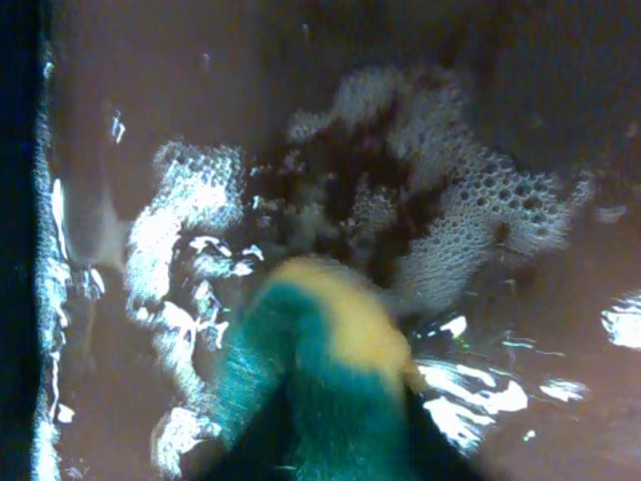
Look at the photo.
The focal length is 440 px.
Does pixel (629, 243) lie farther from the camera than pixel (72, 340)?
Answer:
No
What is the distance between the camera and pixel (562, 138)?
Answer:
Roughly 82 mm
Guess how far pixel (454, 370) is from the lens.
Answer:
Roughly 102 mm
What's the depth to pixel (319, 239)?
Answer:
Roughly 95 mm
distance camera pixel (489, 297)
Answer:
Roughly 95 mm
